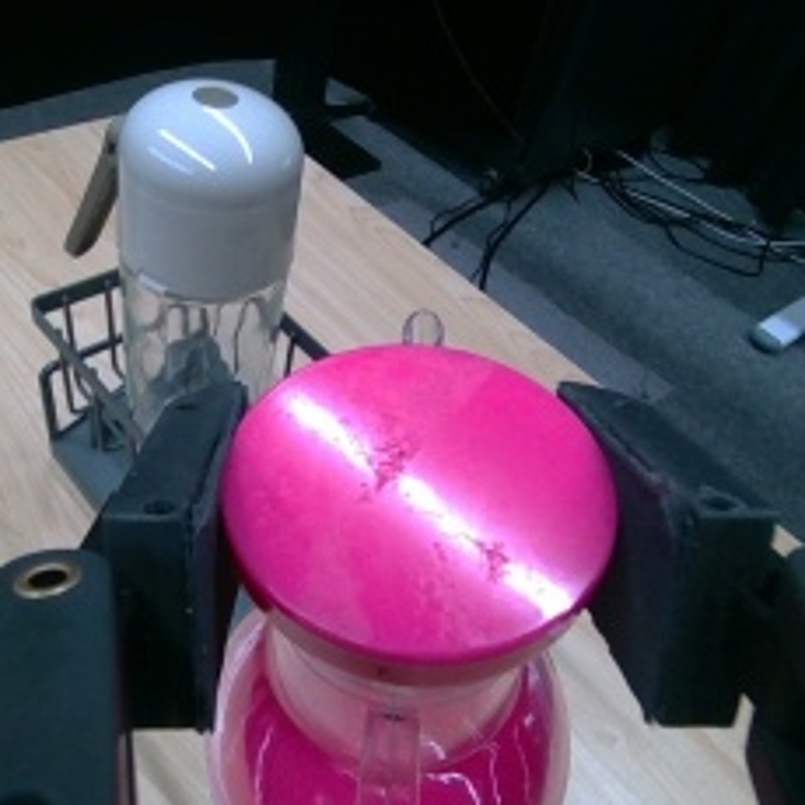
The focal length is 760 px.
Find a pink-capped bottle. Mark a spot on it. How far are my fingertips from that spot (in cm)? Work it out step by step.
Where the fingertips would meet: pixel (387, 432), depth ≈ 11.2 cm
Pink-capped bottle: pixel (418, 502), depth ≈ 7.1 cm
Forward = object depth - fingertip depth = 7.1 - 11.2 = -4.1 cm
Right of the fingertips ≈ 0.0 cm
Down from the fingertips ≈ 0.4 cm
Total distance = sqrt(forward^2 + right^2 + down^2) = sqrt((-4.1)^2 + 0.0^2 + 0.4^2) = 4.1 cm
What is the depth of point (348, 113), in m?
1.922
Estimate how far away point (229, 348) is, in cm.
27.3
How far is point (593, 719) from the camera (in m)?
0.337
